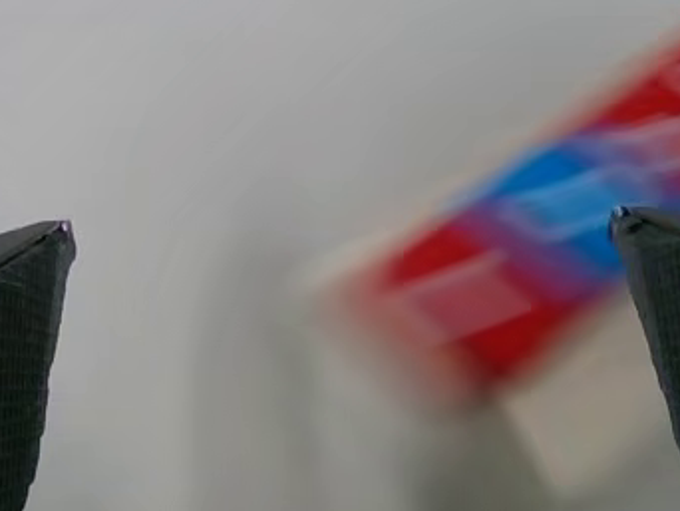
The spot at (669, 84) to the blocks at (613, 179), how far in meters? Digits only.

0.037

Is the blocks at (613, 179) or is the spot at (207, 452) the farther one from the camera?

blocks at (613, 179)

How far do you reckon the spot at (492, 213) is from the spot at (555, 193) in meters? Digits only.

0.015

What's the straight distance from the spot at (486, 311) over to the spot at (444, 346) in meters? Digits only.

0.011

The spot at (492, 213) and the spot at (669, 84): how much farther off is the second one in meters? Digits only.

0.027

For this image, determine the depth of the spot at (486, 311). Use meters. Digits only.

0.145

